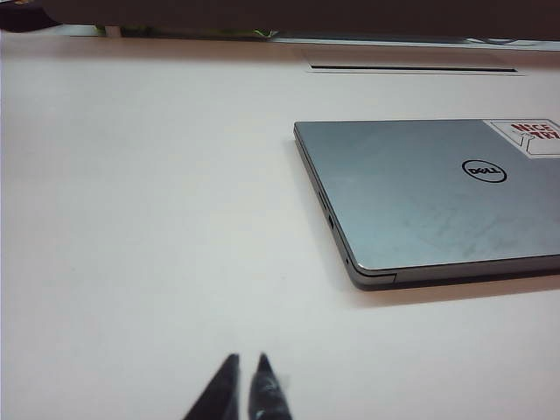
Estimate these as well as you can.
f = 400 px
**which one closer to camera, the point at x=409, y=92 or the point at x=504, y=239?**
point at x=504, y=239

**what depth is the point at x=325, y=323 at
Measure in centimetres.**
25.2

**Depth reading at the point at x=59, y=106, in centimetres?**
46.4

